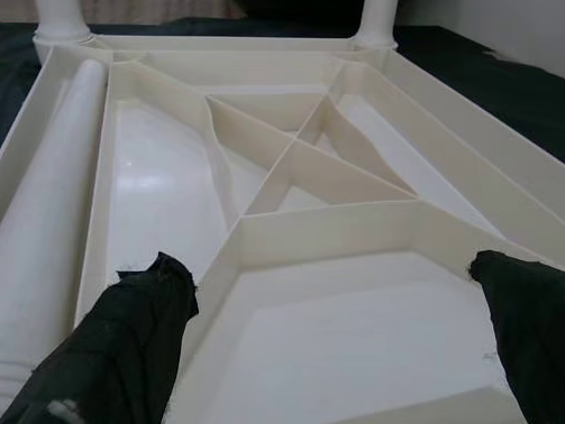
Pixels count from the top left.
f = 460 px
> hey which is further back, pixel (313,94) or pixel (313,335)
Pixel (313,94)
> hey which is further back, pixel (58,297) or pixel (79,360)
Pixel (58,297)
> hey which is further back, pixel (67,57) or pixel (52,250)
Pixel (67,57)
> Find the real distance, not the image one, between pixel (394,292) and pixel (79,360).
6.7 in
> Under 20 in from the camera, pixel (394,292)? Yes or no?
Yes
